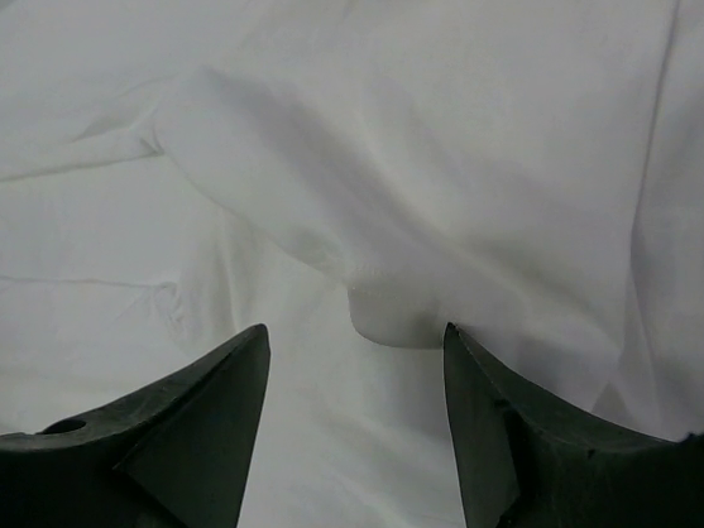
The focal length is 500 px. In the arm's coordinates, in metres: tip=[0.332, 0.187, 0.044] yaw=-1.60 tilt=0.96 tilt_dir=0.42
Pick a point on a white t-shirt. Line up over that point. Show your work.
White t-shirt: at (393, 312)
Where the gripper would land: (398, 328)
Gap right in the picture ≈ -0.001 m
Gap up in the picture ≈ 0.005 m
Picture right, in the arm's axes = (cos(yaw), sin(yaw)) = (cos(-1.60), sin(-1.60)) = (-0.029, -1.000)
Picture up, in the arm's axes = (-sin(yaw), cos(yaw)) = (1.000, -0.029)
Move = gap right * picture right + gap up * picture up = -0.001 * (-0.029, -1.000) + 0.005 * (1.000, -0.029) = (0.005, 0.001) m
Target = tip + move = (0.332, 0.187) + (0.005, 0.001) = (0.337, 0.188) m
Distance to move = sqrt(0.005^2 + 0.001^2) = 0.005 m
Lined up already (within 0.02 m)? 0.005 < 0.02, so yes
